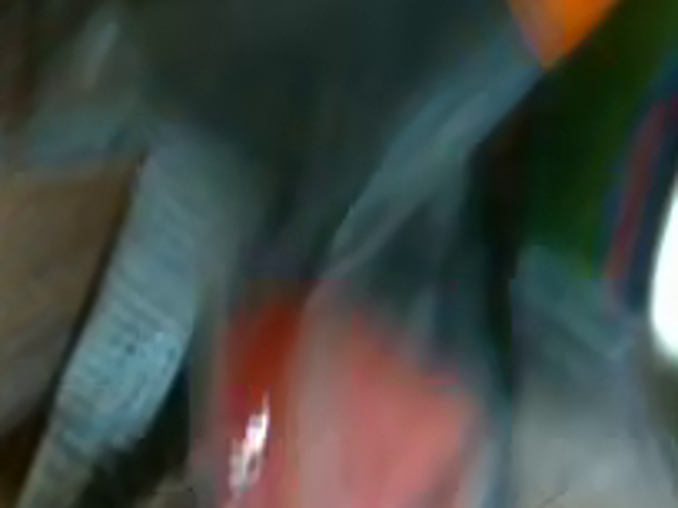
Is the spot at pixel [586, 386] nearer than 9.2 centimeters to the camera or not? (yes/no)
No.

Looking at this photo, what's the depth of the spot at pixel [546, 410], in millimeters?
About 136 millimeters.

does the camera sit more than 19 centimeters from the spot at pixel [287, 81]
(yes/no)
No.

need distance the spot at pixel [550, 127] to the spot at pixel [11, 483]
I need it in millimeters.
About 70 millimeters.

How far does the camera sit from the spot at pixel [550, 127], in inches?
About 4.5 inches.

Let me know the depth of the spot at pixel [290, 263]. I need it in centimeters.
About 8.9 centimeters.

